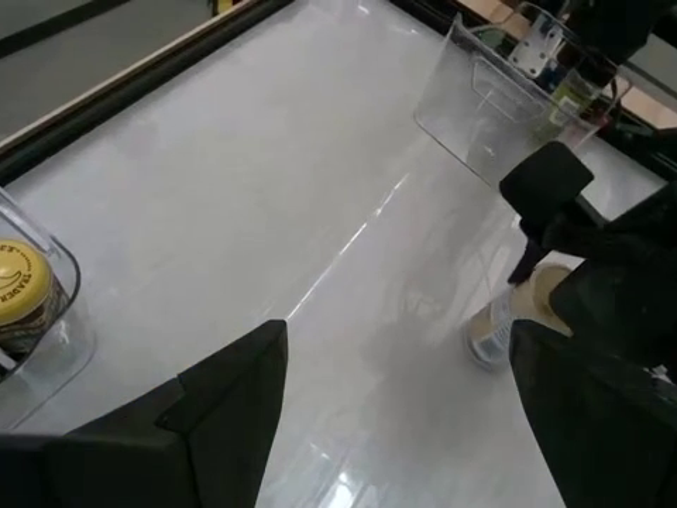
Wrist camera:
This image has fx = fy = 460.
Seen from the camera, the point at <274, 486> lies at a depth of 33.3 cm.
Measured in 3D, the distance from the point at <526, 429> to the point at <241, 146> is 38.9 cm.
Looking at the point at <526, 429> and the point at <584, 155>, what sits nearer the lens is the point at <526, 429>.
